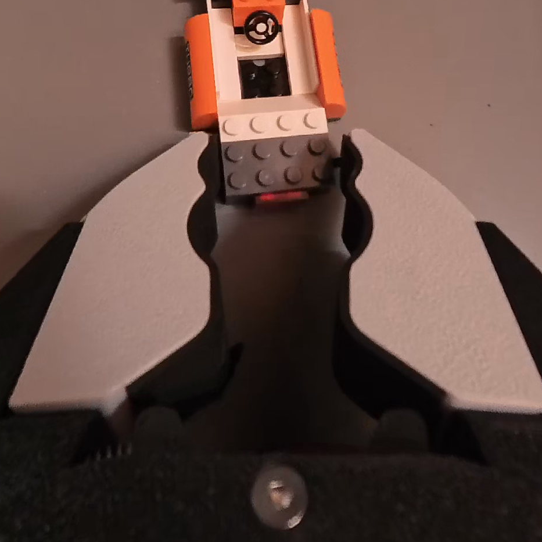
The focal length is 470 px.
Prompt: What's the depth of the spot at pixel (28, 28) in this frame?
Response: 140mm.

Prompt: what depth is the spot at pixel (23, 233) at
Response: 139mm.

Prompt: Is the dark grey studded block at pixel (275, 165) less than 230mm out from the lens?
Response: Yes.

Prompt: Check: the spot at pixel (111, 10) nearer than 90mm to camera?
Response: No.

